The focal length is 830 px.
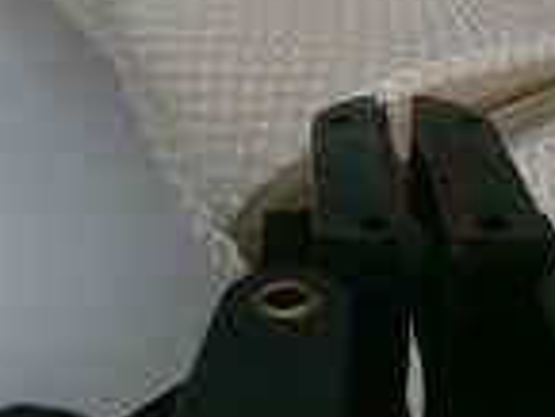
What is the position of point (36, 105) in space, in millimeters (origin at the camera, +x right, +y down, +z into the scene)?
(-68, -30, 237)

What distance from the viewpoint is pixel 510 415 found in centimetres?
8.2

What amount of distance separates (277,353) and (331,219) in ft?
0.06

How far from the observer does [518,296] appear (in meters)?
0.08

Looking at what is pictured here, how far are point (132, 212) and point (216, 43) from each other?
62 millimetres

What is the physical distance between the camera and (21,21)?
0.837 ft

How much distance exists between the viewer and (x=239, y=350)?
68 mm

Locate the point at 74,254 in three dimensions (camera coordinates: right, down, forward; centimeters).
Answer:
(-5.0, 1.1, 21.2)

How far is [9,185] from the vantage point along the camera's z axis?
22.0 cm

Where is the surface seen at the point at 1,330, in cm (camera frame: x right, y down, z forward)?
(-6.3, 2.8, 19.8)

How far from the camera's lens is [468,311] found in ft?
0.26

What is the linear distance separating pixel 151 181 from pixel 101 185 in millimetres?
13

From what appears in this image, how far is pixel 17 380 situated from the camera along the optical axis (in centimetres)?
19.2

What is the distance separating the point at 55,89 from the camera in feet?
0.79

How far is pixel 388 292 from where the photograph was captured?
81 mm
